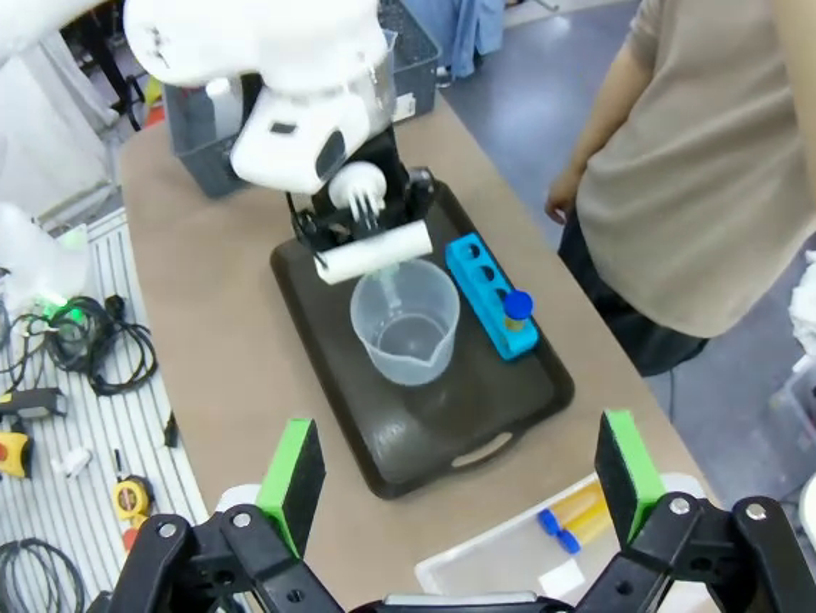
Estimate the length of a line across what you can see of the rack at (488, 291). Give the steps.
Actual span ≈ 17.2 cm
Edges: (458, 240), (523, 351)
Apparent span = √((523 - 458)² + (351 - 240)²) = 129 px
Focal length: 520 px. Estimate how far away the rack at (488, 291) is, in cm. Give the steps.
Distance = focal length · actual span / apparent span = 520 · 17.2 / 129 = 69.3 cm
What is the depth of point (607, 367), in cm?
67.8
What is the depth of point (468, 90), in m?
2.14
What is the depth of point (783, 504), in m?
1.37
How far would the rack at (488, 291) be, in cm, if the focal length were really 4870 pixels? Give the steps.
Distance = focal length · actual span / apparent span = 4870 · 17.2 / 129 = 649.3 cm
